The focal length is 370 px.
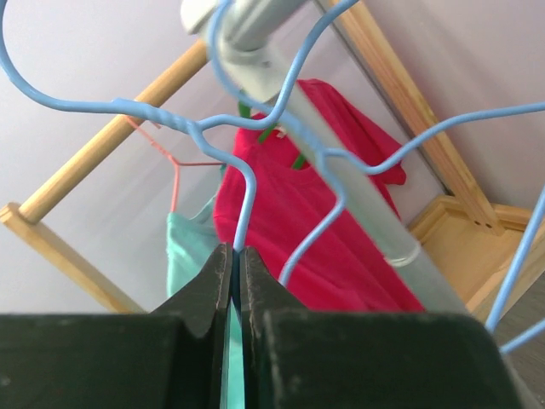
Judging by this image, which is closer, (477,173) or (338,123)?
(338,123)

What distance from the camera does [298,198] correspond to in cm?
47.5

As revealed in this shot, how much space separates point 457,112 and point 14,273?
769mm

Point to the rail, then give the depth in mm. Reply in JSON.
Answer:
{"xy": [328, 162], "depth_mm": 205}

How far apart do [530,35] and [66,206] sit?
0.667 m

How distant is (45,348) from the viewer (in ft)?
0.100

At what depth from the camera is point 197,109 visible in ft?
1.994

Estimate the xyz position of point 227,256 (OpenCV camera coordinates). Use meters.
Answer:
(-0.015, 0.018, 0.124)

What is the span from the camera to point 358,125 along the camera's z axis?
0.667 metres

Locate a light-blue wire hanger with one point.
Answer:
(175, 120)

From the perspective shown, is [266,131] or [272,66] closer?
[272,66]

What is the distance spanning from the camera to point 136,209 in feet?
2.002

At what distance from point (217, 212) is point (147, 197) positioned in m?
0.275

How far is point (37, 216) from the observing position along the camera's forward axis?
1.409 ft

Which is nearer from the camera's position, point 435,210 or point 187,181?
point 187,181

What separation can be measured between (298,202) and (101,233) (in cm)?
35.0

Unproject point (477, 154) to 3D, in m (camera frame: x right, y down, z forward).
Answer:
(0.344, -0.084, 0.649)

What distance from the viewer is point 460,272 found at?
664mm

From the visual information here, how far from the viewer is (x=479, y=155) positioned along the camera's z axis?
64.4 centimetres
